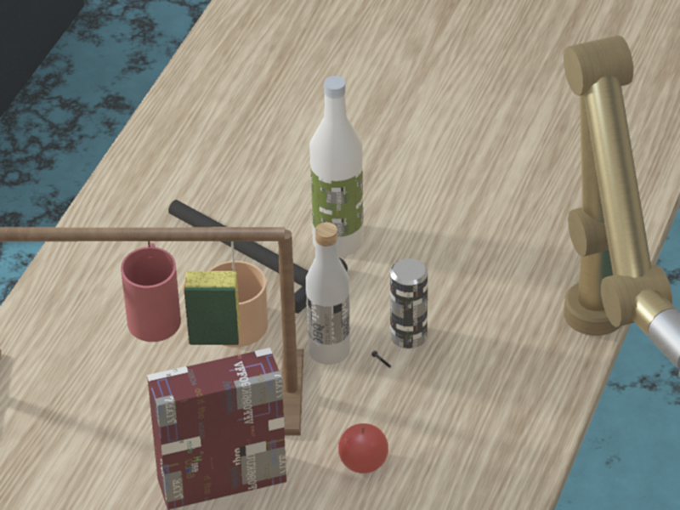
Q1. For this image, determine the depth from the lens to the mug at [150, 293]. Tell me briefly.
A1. About 3.12 m.

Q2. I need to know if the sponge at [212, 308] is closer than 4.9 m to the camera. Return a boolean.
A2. true

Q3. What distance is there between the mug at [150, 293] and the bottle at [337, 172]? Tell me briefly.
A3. Best guess: 0.44 m.

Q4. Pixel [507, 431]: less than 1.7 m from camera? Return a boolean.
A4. false

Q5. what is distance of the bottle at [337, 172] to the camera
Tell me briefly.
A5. 3.44 m.

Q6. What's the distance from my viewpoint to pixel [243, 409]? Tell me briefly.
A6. Roughly 3.11 m.

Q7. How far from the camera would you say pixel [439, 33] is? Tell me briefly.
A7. Maybe 3.95 m.

